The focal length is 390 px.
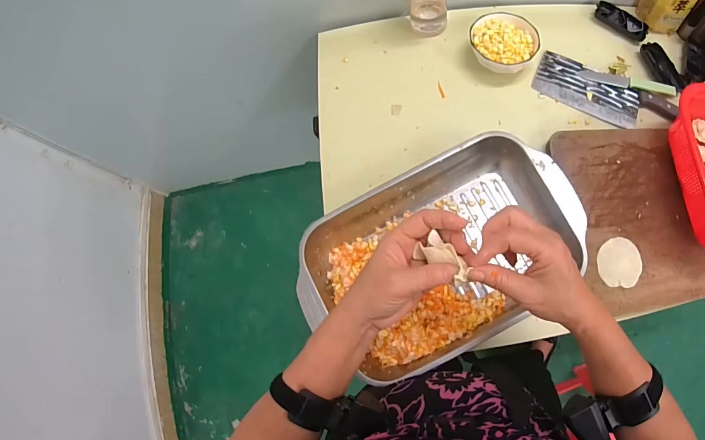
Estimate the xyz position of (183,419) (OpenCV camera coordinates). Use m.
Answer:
(-0.720, 0.769, 1.307)

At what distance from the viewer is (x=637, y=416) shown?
24.5cm

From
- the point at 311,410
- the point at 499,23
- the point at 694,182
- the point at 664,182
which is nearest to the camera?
the point at 311,410

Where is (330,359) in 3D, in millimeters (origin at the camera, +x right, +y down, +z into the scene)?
(-22, 121, 328)

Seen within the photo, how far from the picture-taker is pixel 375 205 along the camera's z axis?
541 millimetres

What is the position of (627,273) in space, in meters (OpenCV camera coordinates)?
(0.382, 0.075, 0.445)

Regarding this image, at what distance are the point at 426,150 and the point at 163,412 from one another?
1364mm

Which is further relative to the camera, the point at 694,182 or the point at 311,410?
the point at 694,182

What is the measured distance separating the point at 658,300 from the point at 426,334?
347 millimetres

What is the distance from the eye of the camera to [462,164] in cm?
54.2

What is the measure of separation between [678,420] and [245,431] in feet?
1.349

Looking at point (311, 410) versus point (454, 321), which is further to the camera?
point (454, 321)

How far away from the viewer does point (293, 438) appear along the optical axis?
315 millimetres

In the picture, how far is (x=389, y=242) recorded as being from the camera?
12.62 inches

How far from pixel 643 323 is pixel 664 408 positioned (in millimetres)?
1065

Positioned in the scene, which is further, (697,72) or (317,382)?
(697,72)

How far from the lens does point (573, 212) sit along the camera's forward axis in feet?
1.478

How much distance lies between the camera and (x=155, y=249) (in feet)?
4.476

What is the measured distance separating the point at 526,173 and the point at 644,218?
0.200 meters

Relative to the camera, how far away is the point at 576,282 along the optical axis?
264 mm

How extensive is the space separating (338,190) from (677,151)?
1.767ft

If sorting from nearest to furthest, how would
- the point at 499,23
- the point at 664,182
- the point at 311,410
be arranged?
1. the point at 311,410
2. the point at 664,182
3. the point at 499,23

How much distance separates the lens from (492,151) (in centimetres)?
52.9
